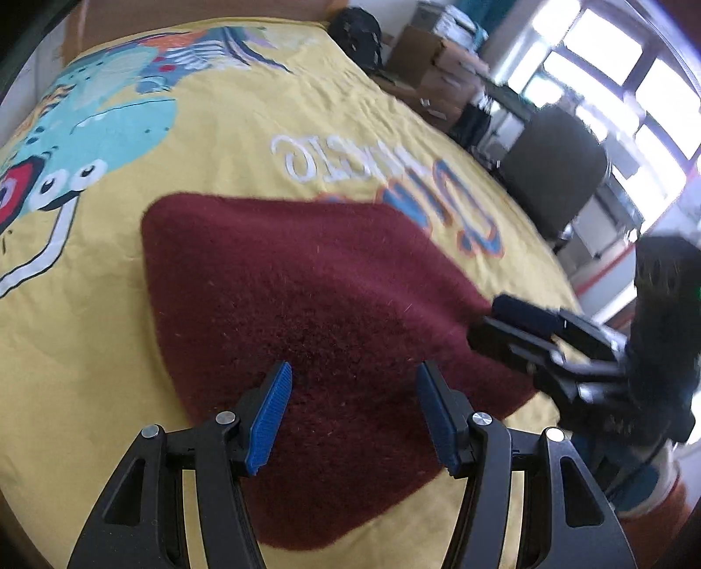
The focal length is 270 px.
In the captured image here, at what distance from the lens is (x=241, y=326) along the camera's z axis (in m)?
0.13

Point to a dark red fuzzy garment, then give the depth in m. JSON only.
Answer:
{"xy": [306, 296], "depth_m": 0.145}

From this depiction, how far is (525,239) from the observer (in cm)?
44.6

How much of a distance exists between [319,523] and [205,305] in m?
0.13

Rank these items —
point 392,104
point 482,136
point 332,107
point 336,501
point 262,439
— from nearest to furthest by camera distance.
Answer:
1. point 262,439
2. point 336,501
3. point 332,107
4. point 392,104
5. point 482,136

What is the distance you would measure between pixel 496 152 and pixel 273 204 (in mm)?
1823

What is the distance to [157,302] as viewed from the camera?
5.39 inches

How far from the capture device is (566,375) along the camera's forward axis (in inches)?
3.27

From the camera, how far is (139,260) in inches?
7.04

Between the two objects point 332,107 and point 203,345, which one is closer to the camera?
point 203,345

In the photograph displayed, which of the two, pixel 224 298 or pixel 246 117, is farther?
pixel 246 117

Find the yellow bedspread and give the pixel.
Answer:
(87, 307)

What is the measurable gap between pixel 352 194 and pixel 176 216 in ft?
0.69

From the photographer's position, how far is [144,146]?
0.796 feet

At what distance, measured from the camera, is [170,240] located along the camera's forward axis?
0.14 meters

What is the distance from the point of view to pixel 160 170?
23.0cm

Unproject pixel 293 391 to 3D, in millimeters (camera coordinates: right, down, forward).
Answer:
(-28, 48, 122)

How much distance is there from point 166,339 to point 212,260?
2.21 inches

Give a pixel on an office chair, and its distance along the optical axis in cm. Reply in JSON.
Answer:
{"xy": [556, 170], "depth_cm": 73.4}

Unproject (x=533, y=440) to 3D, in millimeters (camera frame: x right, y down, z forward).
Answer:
(59, 47, 62)
